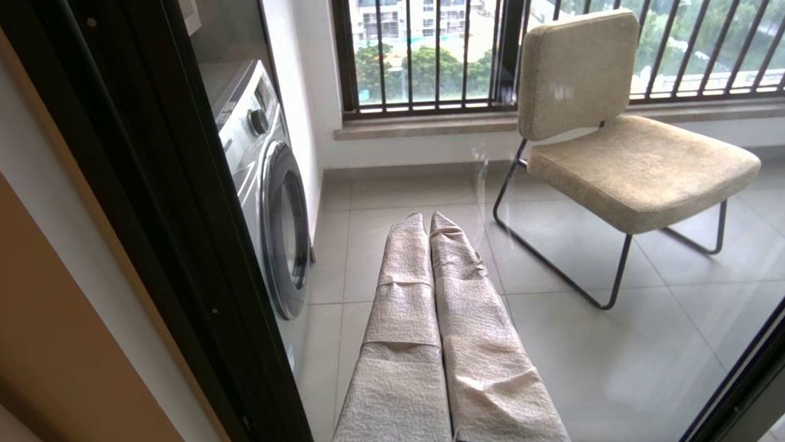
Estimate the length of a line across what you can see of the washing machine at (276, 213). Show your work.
True span ≈ 81.0 cm
Edges: (233, 63), (307, 319)
Span in the image = √((307 − 233)² + (319 − 63)²) = 266 px
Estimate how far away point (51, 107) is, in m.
0.41
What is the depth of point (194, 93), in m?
0.46
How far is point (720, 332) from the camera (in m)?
1.49
